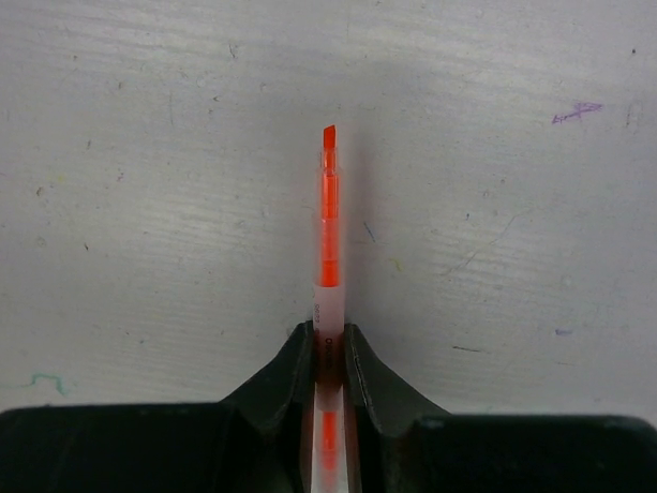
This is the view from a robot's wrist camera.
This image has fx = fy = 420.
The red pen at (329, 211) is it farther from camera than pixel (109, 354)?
nope

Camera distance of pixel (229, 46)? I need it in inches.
4.9 in, roughly.

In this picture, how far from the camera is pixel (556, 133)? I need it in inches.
Depth: 4.9 in.

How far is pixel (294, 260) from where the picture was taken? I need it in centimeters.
Depth: 14.5 cm.

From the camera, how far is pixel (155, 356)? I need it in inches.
It's 6.4 in away.

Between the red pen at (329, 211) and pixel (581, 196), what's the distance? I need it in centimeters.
Best guess: 7.8 cm.

